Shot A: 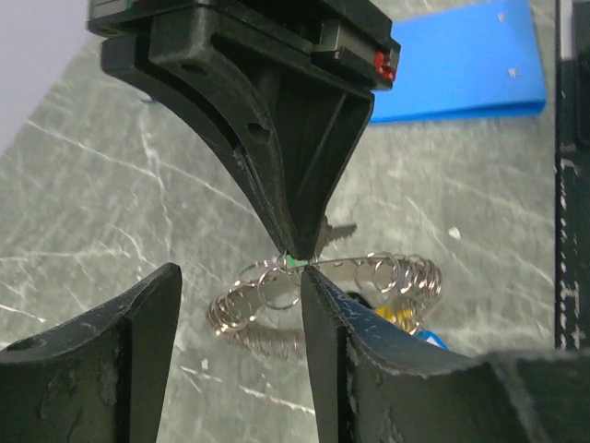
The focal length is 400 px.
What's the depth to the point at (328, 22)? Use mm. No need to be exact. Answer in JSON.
{"result_mm": 131}
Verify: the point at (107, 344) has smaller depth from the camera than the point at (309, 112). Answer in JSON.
{"result": true}
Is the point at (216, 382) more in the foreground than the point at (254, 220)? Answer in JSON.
{"result": true}
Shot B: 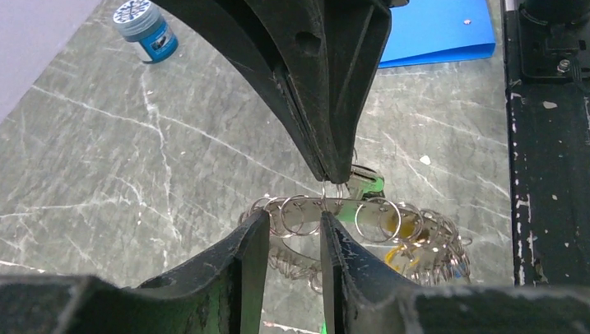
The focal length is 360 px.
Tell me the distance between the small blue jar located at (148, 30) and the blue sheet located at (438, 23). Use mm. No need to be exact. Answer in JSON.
{"result_mm": 387}
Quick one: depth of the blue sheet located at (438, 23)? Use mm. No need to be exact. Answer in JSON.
{"result_mm": 406}
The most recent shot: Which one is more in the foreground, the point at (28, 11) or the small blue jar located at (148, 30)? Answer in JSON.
{"result": "small blue jar located at (148, 30)"}
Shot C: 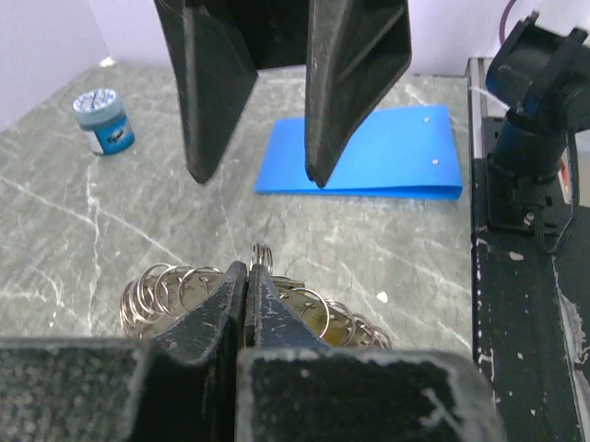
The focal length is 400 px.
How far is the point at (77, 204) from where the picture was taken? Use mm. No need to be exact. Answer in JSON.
{"result_mm": 474}
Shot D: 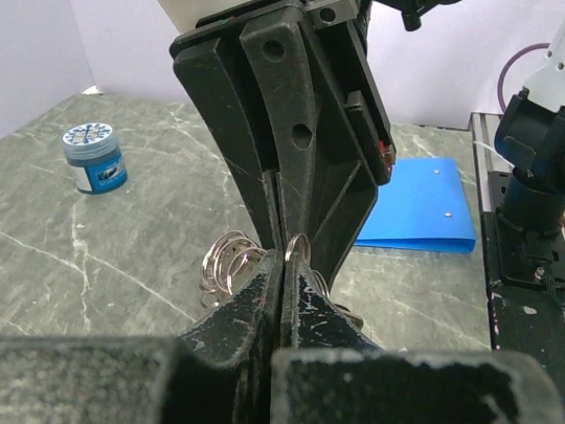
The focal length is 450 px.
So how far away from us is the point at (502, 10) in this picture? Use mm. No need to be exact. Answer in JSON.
{"result_mm": 626}
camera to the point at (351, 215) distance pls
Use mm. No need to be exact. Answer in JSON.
{"result_mm": 212}
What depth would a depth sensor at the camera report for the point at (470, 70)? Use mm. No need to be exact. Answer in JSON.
{"result_mm": 688}
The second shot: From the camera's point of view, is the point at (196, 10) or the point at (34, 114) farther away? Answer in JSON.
{"result": "point at (34, 114)"}
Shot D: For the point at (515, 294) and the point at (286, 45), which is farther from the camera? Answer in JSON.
{"result": "point at (515, 294)"}
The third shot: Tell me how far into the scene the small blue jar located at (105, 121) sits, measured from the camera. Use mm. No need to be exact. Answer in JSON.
{"result_mm": 514}
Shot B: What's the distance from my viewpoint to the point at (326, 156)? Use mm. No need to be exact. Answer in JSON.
{"result_mm": 155}
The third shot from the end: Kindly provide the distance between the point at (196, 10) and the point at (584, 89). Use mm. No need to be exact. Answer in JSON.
{"result_mm": 371}
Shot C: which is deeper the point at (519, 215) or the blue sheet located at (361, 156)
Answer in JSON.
{"result": "blue sheet located at (361, 156)"}
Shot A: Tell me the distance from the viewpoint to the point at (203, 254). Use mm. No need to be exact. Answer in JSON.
{"result_mm": 399}
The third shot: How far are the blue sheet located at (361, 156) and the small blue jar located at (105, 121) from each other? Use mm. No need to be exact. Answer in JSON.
{"result_mm": 338}
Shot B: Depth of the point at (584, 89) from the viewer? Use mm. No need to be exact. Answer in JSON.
{"result_mm": 322}
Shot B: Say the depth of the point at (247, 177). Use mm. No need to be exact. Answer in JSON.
{"result_mm": 381}
